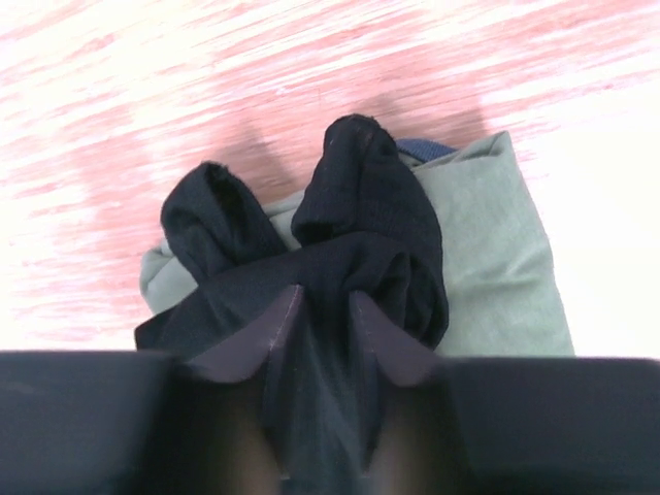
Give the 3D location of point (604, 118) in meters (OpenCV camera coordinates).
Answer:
(0.118, -0.056, 0.173)

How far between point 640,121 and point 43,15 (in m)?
0.33

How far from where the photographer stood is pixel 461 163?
0.501 ft

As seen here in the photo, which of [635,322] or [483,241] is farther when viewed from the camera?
[635,322]

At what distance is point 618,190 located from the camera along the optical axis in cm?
17.9

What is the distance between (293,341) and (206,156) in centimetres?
15.6

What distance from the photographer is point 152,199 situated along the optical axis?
10.40 inches

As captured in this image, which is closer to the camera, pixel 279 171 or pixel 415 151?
pixel 415 151

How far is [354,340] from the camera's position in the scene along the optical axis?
0.14 metres

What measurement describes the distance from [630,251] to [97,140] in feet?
1.02

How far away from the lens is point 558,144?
181 millimetres

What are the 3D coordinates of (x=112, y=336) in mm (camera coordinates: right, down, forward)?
(-174, 71, 318)

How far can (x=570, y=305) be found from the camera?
7.90 inches

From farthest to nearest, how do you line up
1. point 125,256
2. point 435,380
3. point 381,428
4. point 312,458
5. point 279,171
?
point 125,256, point 279,171, point 312,458, point 381,428, point 435,380

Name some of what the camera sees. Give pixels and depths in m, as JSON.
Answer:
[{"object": "black cloth", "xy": [351, 237], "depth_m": 0.146}]

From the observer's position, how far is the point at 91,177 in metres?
0.28

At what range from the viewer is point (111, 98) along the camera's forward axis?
250 mm

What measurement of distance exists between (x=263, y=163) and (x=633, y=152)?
18.0cm
